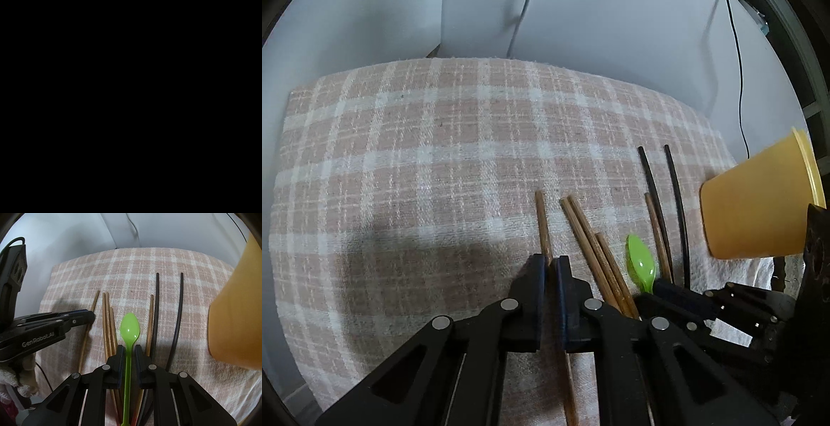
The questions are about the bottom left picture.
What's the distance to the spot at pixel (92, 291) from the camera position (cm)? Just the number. 16.3
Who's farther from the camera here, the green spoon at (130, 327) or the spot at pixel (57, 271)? spot at pixel (57, 271)
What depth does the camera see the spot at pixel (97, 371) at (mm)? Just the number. 69
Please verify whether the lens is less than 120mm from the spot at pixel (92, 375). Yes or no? yes
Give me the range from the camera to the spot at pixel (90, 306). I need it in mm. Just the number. 156
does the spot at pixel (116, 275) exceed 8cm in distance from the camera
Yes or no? yes
